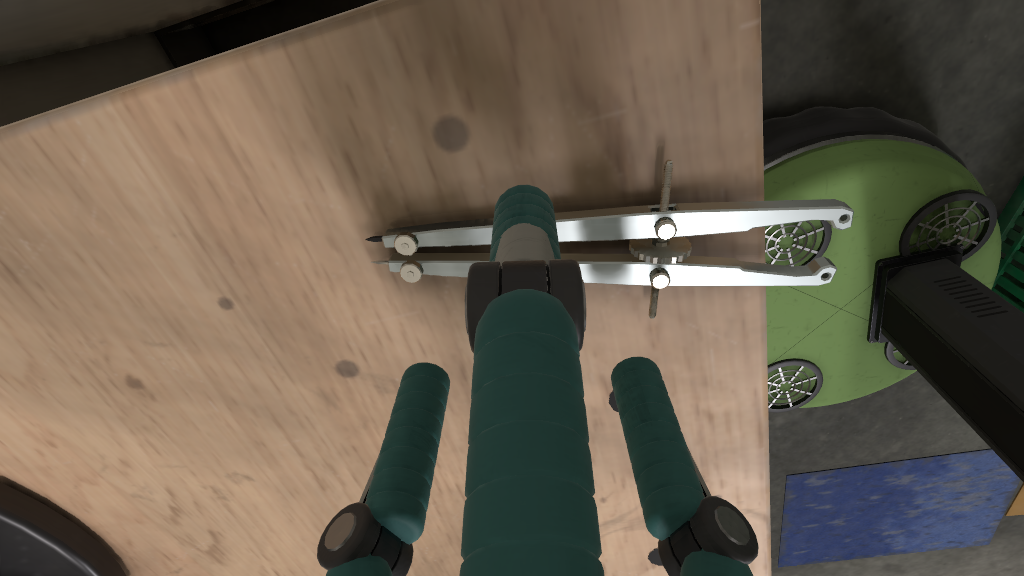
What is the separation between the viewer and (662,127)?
0.501ft

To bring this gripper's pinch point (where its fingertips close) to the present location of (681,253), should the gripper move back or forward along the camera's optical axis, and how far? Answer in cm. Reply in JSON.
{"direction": "forward", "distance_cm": 2.5}

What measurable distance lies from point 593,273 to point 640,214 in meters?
0.024

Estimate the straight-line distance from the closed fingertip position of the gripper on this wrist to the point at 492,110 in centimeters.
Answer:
7.1

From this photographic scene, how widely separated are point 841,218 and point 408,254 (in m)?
0.131

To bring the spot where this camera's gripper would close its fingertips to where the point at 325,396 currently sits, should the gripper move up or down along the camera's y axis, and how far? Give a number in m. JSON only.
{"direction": "down", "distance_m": 0.028}

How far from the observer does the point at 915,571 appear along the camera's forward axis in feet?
5.854

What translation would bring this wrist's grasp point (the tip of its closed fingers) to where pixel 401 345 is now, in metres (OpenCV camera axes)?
(-0.047, 0.005, 0.067)

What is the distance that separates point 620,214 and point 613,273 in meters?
0.020

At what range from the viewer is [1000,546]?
1699 millimetres

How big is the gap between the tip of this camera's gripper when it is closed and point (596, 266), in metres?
0.048

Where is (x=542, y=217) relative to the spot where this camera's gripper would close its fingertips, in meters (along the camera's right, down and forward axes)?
(0.002, -0.031, -0.028)

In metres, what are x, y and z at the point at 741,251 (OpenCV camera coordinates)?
(0.077, -0.012, 0.175)

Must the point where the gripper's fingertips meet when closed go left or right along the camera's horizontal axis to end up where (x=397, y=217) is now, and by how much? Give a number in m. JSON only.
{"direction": "left", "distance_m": 0.042}

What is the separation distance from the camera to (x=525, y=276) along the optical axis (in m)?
0.071

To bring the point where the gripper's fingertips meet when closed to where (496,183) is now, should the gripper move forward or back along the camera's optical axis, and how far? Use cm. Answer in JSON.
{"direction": "forward", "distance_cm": 3.1}

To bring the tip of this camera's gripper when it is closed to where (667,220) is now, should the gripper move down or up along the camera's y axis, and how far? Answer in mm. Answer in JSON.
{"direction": "up", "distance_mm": 36}

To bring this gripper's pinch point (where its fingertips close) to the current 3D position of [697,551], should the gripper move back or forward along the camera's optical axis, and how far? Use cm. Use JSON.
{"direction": "back", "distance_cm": 2.8}

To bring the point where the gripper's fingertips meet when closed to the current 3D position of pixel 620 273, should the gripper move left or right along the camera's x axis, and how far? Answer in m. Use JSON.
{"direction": "right", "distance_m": 0.031}

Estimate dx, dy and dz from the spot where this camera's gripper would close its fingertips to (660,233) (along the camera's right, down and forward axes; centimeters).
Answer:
(4.0, -3.3, 2.2)
